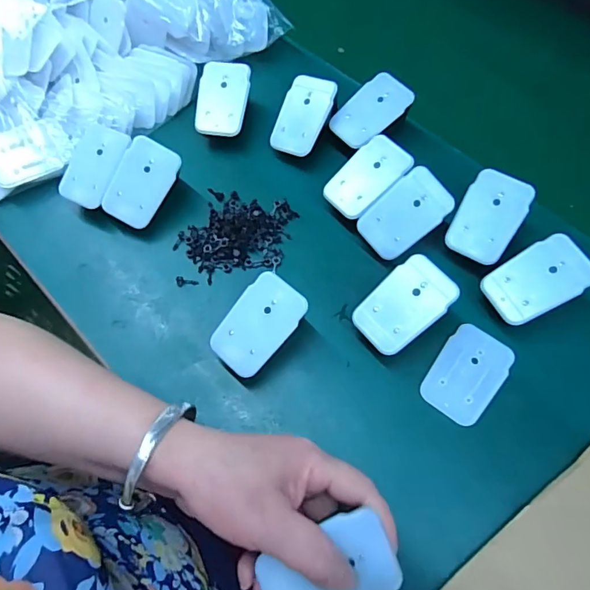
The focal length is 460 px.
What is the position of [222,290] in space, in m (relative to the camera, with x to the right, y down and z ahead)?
(-0.059, -0.003, 0.371)

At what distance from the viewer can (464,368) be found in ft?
1.095

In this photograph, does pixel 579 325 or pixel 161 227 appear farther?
pixel 161 227

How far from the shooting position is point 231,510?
0.226 metres

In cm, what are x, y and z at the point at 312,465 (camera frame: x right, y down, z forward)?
(0.9, 9.3, 25.1)

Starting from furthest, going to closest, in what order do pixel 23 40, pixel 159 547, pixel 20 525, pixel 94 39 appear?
pixel 94 39 → pixel 23 40 → pixel 159 547 → pixel 20 525

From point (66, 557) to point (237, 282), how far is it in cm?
21.4

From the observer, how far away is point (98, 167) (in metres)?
0.385

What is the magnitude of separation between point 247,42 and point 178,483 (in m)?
0.412

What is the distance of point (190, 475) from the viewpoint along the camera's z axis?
23.3cm

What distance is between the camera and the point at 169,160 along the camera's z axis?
377 millimetres

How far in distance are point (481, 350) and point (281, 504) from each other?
19.3cm

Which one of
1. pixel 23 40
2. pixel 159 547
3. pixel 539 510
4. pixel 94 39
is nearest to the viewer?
pixel 539 510

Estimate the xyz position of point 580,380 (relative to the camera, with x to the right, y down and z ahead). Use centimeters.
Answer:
(20.2, 6.0, 32.5)

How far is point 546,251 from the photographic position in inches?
12.97

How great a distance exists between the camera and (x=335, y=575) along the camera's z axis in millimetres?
224

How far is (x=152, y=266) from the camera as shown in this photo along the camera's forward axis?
1.249 feet

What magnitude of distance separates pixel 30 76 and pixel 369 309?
36.5 cm

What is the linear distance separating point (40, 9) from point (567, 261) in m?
0.474

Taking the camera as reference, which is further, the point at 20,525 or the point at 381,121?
the point at 381,121

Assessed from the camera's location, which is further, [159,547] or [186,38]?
[186,38]

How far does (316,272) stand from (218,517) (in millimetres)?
207

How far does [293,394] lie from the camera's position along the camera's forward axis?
0.335 metres
